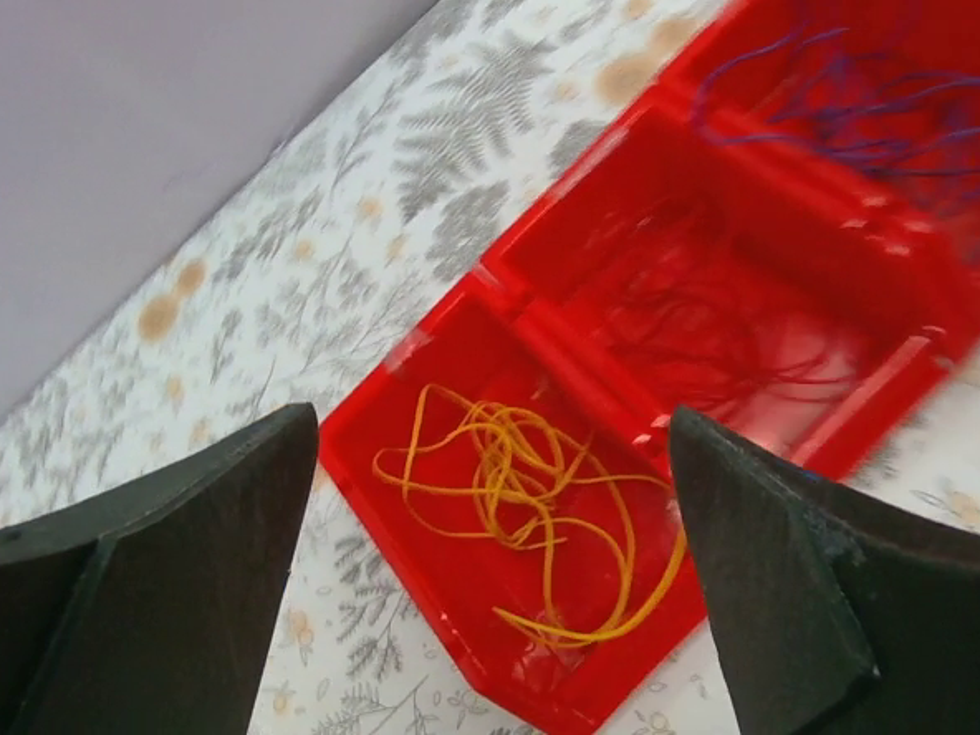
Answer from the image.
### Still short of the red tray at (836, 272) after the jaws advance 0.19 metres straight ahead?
No.

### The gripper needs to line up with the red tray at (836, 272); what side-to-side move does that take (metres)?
Approximately 0.151 metres right.

